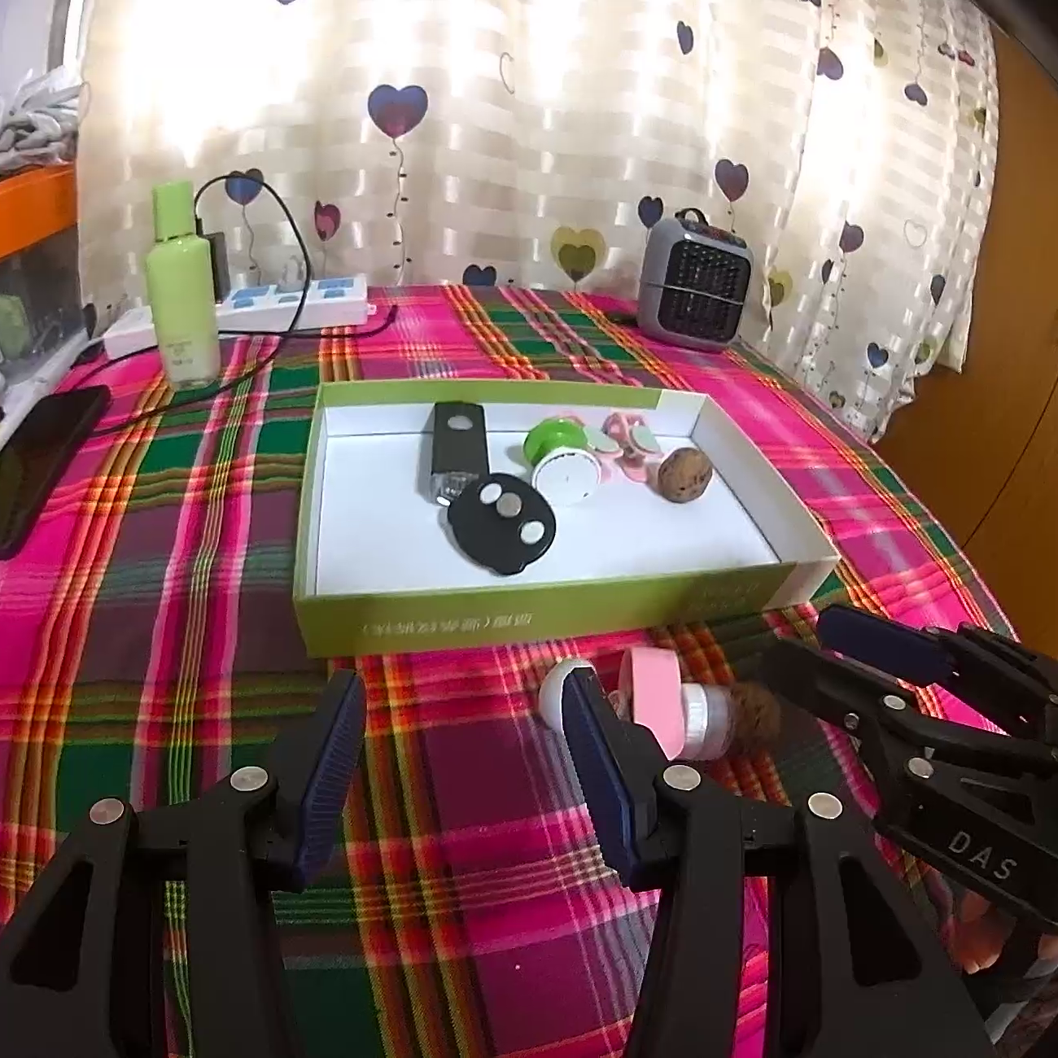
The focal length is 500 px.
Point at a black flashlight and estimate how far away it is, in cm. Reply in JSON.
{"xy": [460, 444], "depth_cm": 23.6}
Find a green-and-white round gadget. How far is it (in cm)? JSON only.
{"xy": [566, 461], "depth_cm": 22.4}
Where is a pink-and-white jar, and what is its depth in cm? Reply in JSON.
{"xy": [667, 713], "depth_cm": 14.7}
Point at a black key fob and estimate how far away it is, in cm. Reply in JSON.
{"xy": [504, 522], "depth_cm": 20.8}
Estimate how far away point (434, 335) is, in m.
0.39
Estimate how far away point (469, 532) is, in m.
0.21
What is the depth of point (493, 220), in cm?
48.2
